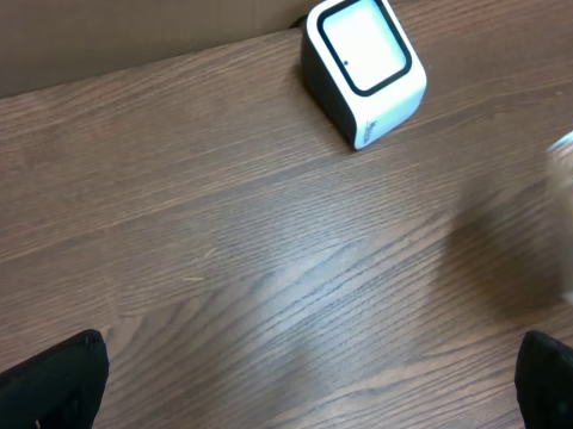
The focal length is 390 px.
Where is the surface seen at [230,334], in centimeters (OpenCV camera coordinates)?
(-4.9, 10.7, 34.8)

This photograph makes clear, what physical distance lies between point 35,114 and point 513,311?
51.4cm

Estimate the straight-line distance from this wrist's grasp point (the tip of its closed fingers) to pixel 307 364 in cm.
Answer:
26.8

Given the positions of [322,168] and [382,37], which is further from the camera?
[322,168]

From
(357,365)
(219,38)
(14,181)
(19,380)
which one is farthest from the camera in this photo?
(219,38)

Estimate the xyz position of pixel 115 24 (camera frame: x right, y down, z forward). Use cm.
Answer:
(-16.2, -18.1, 37.5)

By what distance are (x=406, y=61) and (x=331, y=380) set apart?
0.989 feet

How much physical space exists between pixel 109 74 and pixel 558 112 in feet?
1.654

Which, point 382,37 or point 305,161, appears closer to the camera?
point 382,37

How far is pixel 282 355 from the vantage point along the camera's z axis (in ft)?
1.131

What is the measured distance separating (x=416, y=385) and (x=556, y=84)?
386 mm

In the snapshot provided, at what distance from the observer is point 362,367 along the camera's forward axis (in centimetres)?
34.4

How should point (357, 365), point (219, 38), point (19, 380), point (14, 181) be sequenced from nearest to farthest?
point (19, 380) → point (357, 365) → point (14, 181) → point (219, 38)

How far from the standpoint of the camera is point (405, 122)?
418 mm

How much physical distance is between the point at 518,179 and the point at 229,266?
31.9 centimetres

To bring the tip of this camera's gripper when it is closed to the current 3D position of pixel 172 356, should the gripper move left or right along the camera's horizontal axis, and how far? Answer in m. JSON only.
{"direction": "left", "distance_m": 0.103}

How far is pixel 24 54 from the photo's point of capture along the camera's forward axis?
37.6cm

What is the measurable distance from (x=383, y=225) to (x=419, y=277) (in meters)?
0.061

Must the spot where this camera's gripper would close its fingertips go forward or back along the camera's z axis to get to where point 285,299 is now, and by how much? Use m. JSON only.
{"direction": "forward", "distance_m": 0.264}

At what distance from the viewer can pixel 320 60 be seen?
347 mm

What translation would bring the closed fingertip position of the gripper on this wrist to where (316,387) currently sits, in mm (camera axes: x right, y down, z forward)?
(23, 119, 243)

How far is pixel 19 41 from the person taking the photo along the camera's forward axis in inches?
14.28

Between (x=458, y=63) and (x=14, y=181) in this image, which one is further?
(x=458, y=63)

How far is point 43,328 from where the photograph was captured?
0.344 metres

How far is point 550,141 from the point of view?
42.0 centimetres

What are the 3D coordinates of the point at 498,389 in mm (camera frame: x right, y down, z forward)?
(48, 40, 84)

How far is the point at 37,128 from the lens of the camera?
39.7 cm
